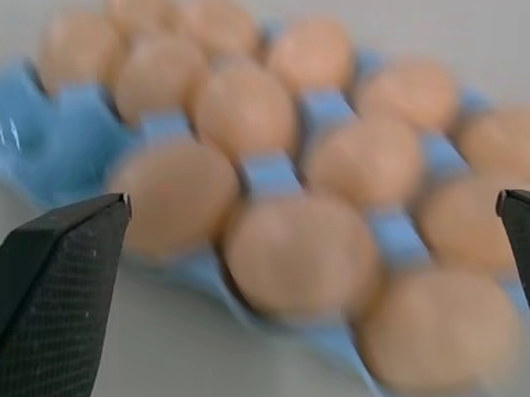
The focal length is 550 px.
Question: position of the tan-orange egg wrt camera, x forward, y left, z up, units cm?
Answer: (20.9, -3.0, 0.1)

